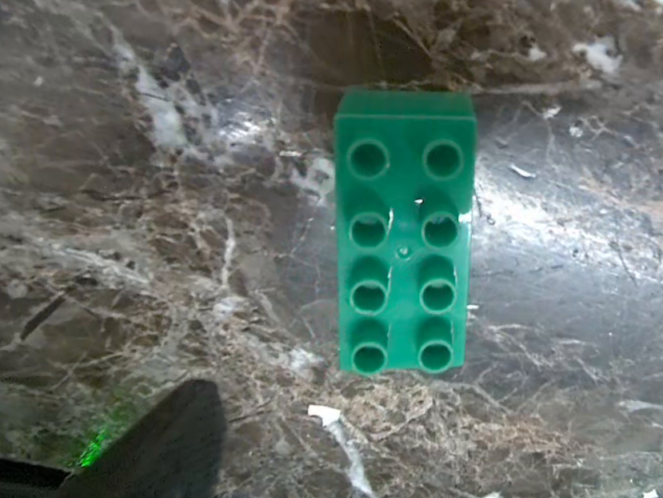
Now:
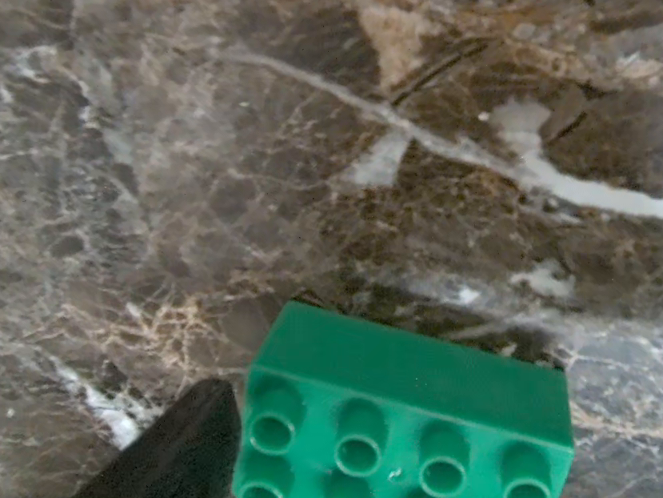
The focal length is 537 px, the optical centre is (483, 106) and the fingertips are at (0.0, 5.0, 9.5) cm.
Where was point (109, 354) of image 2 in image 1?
[180, 37]
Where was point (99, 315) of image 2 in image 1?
out of view
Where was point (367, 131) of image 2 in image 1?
out of view
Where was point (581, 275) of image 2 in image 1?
[628, 56]
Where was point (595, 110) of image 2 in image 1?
out of view
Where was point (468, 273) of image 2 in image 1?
[542, 33]
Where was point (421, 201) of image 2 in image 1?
out of view
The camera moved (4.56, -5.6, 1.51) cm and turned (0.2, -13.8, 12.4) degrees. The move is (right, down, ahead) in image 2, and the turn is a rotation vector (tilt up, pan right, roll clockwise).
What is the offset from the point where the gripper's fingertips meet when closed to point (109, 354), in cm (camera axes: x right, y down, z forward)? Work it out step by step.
In image 1: (180, 37)
Lens distortion: small
Without the rotation = (180, 37) rotated by (-0.2, 13.8, -12.4) degrees = (325, 93)
Disparity in y = 93 - 354 = -261 px
Pixels from centre = 93 - 106 = -13 px
Depth = (focal length * move down - pixels from centre * move ahead) / disparity = (537 * (-5.6) - (-13) * 1.51) / (-261) = (-3007.2 - (-19.63)) / (-261) = -2987.57 / (-261) = 11.4 cm
Right of the camera ≈ -7.9 cm
Down from the camera ≈ 5.0 cm
Offset = (right, down, depth) - fingertips = (-7.9, 5.0, 11.4) - (0.0, 5.0, 9.5) = (-7.9, 0.0, 1.9) cm
Would the fingertips close on that exact spot? no
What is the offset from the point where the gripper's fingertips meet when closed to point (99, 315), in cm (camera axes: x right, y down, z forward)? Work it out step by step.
In image 1: out of view, so can't triangulate
Estimated depth ≈ 12.1 cm
Right of the camera ≈ -8.7 cm
Down from the camera ≈ 4.4 cm
Offset = (right, down, depth) - fingertips = (-8.7, 4.4, 12.1) - (0.0, 5.0, 9.5) = (-8.7, -0.6, 2.6) cm
Would the fingertips close on that exact spot? no
